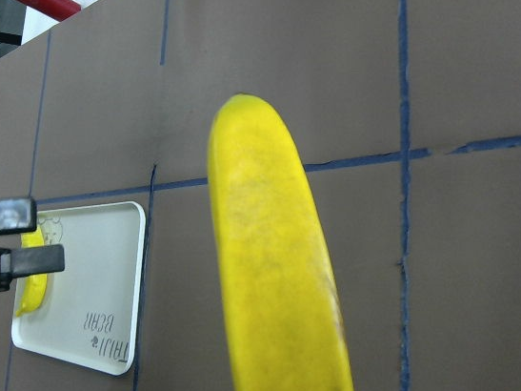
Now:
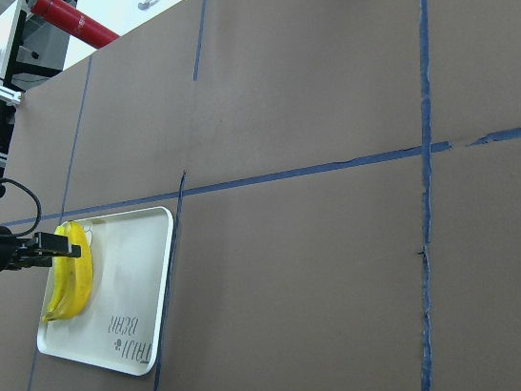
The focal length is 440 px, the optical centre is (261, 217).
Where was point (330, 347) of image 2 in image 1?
hidden
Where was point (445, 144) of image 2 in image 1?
[424, 151]
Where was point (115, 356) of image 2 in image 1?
[92, 353]
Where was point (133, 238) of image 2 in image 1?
[105, 233]
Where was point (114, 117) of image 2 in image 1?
[79, 101]
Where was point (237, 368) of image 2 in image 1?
[216, 371]
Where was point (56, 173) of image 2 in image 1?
[20, 158]
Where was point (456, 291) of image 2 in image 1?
[433, 304]
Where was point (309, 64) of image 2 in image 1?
[283, 54]
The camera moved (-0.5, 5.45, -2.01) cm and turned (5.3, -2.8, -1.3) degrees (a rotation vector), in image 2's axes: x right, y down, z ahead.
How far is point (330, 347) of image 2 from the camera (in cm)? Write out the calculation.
Same point in image 1: hidden, so can't triangulate
Estimated depth: about 49.1 cm
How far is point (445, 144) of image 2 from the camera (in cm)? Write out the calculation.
Same point in image 1: (424, 151)
Lens distortion: small
Corrected for the turn = (424, 151) rotated by (-5.3, 2.8, 1.3) degrees = (448, 195)
Parallax in y = 195 - 144 = 51 px
Pixels from centre = 195 - 217 = -22 px
Depth = (focal length * move down - pixels from centre * move ahead) / parallax = (440 * 5.45 - (-22) * (-2.01)) / 51 = (2398 - 44.22) / 51 = 2353.78 / 51 = 46.2 cm
